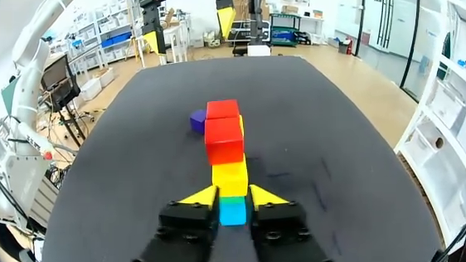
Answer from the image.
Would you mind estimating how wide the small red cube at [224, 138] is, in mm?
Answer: It measures about 30 mm.
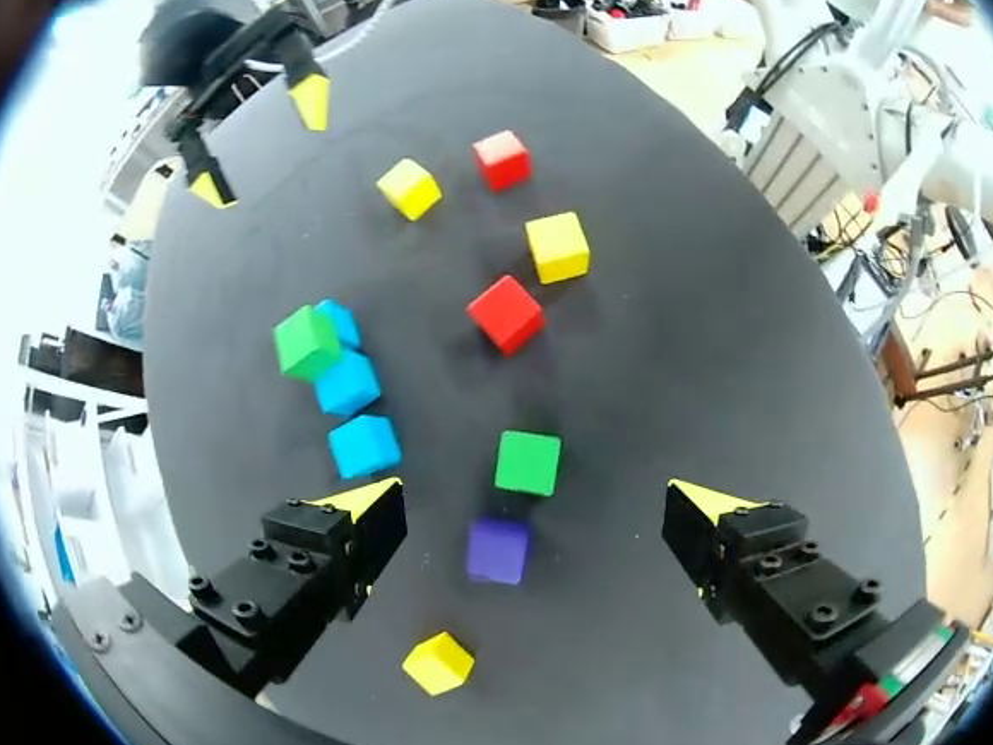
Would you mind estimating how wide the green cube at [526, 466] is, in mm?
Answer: It measures about 30 mm.
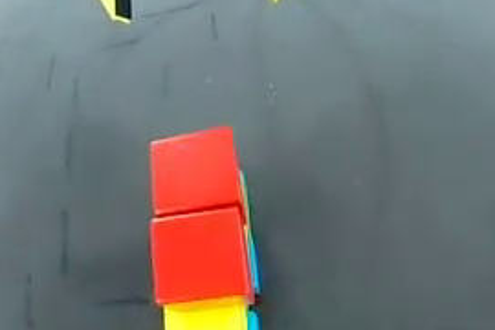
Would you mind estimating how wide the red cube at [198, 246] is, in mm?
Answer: It measures about 31 mm.
